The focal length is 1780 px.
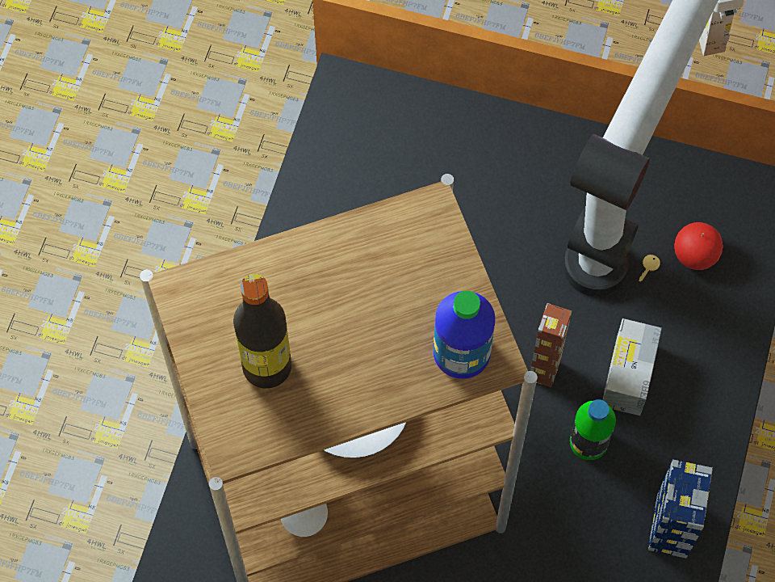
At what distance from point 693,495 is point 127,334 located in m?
1.443

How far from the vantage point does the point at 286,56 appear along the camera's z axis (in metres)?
3.900

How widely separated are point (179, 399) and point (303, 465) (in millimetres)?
328

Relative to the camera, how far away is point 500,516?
8.712 feet

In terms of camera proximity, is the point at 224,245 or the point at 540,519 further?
the point at 224,245

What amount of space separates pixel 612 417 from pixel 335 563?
0.472 m

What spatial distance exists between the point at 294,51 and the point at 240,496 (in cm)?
178.0

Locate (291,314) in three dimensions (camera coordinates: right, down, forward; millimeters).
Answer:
(-118, 29, 2194)

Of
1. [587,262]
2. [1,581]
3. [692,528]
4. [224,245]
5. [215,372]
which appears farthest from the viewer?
[224,245]

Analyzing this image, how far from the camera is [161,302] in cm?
220.0

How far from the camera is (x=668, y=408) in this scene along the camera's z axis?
2.808 metres

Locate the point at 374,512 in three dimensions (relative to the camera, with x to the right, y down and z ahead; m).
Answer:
(-0.019, 0.312, 2.514)

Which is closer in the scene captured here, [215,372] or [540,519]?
[215,372]

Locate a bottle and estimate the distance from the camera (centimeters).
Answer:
(592,429), 267.3 centimeters

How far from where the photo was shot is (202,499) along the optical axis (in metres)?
2.746

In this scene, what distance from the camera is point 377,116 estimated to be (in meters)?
3.026

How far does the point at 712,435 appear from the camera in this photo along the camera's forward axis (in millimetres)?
2790

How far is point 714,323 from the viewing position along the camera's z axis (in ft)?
9.411
